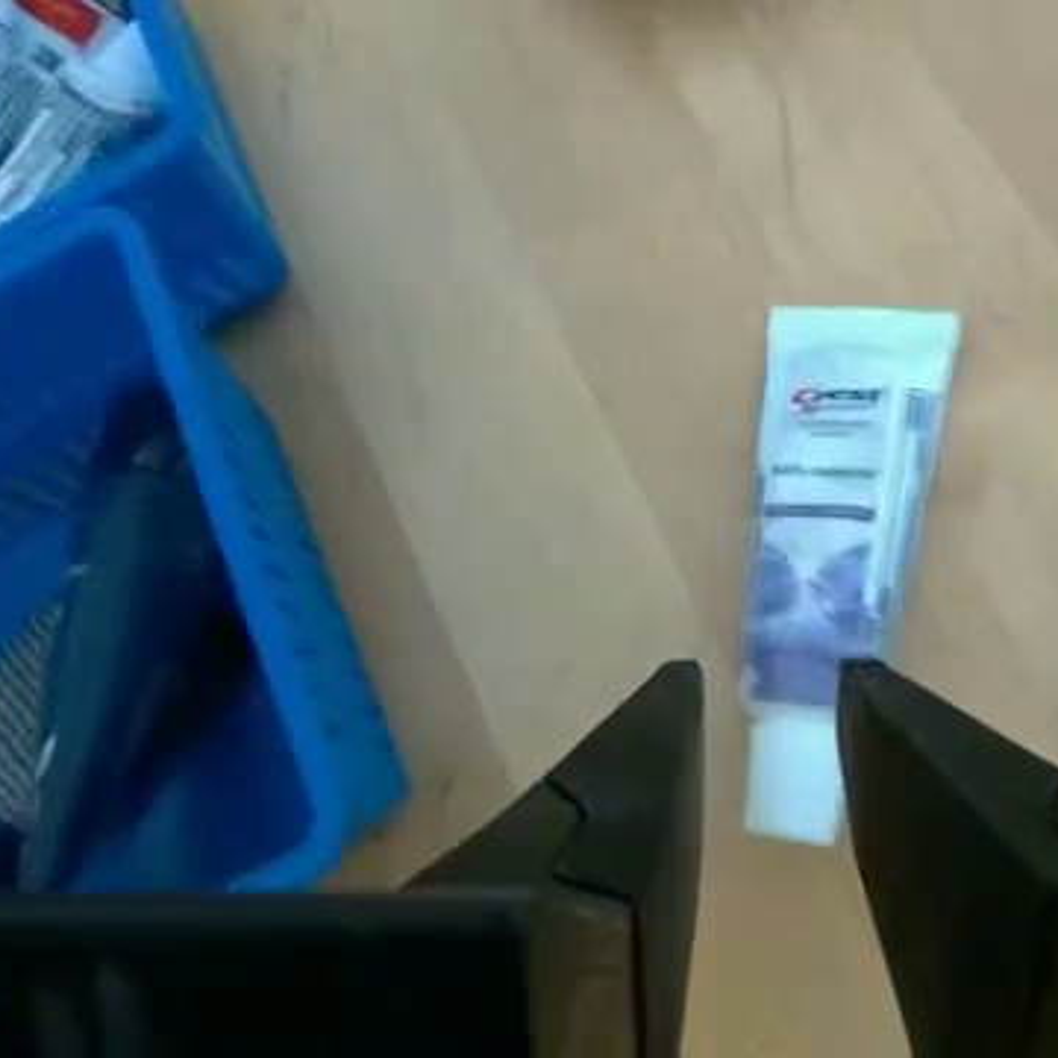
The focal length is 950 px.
Q: For my lab report, what is the width of the toothpaste tube at (862, 362), in meters?
A: Around 0.026 m across.
